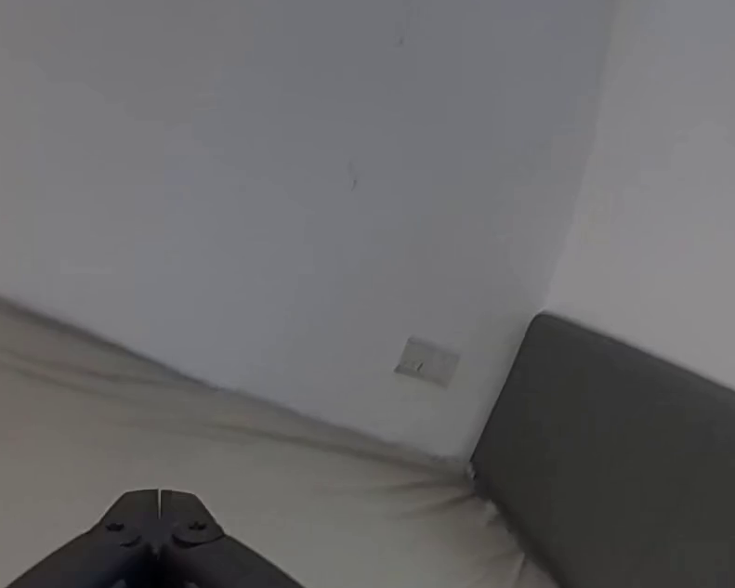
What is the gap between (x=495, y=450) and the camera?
145.6 centimetres

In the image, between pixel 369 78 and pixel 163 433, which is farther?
pixel 369 78

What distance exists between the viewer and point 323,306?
1.411 meters

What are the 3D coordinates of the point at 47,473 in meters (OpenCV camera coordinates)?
(-0.463, 0.285, 0.664)

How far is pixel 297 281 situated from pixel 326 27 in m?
0.679

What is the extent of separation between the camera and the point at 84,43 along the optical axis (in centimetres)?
112.2

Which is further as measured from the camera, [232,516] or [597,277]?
[597,277]

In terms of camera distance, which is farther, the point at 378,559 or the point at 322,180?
the point at 322,180

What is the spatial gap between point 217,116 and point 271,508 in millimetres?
937

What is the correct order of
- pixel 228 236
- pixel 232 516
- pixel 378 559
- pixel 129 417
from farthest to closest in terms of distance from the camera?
1. pixel 228 236
2. pixel 129 417
3. pixel 378 559
4. pixel 232 516

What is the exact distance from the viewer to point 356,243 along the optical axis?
140.4 centimetres

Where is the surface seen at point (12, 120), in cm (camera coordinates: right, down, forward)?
(-89.8, -47.0, 110.2)

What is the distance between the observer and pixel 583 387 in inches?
48.42

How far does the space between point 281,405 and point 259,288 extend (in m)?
0.332

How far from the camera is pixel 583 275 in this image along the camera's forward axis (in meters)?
1.453

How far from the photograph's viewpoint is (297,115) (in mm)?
1308

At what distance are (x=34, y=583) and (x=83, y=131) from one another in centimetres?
136.8

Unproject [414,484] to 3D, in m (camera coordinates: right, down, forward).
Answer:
(0.140, 0.466, 1.292)

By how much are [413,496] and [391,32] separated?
116.6 cm

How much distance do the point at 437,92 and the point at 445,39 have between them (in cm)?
15.7

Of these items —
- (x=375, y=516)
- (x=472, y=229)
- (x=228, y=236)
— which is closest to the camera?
(x=375, y=516)

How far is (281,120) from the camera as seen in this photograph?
4.260ft

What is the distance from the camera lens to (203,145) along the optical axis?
1.256m
